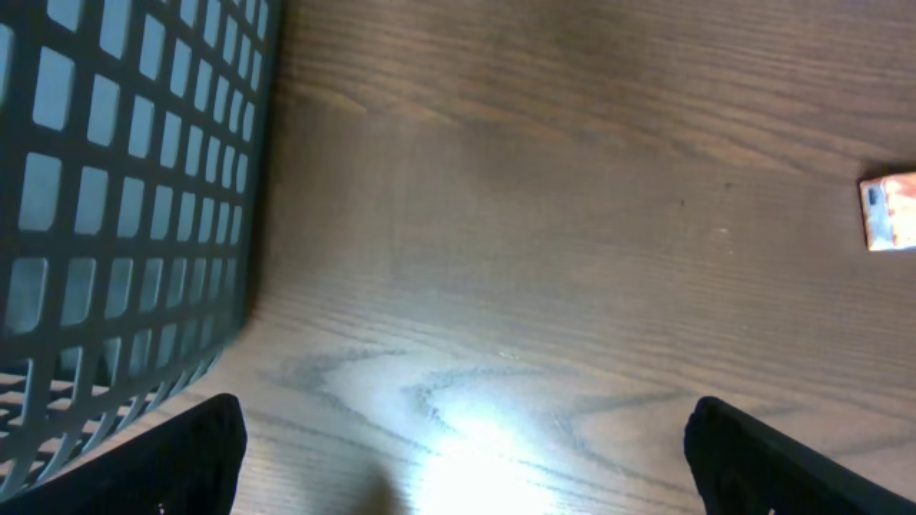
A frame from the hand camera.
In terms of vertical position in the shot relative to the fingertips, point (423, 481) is further down.
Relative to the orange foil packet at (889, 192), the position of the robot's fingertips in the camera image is lower.
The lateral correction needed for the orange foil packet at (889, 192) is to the right.
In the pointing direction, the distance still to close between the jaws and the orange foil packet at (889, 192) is 25.0 centimeters.
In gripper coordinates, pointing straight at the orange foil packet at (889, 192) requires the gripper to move down.
